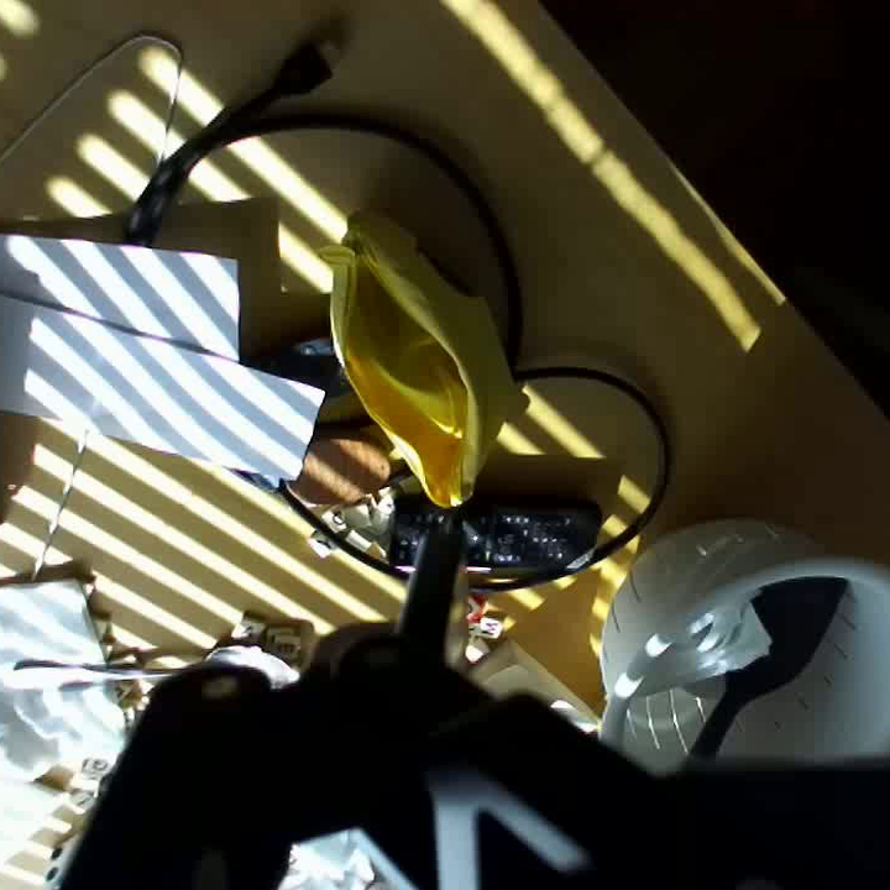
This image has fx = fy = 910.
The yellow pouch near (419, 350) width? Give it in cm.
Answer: roughly 9.8 centimeters
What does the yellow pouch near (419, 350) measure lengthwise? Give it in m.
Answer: It's about 0.151 meters long.
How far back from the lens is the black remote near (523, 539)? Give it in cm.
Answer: The camera is 67.7 centimeters from the black remote near (523, 539).
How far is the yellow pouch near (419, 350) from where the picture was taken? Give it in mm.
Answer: Estimated at 572 millimeters.
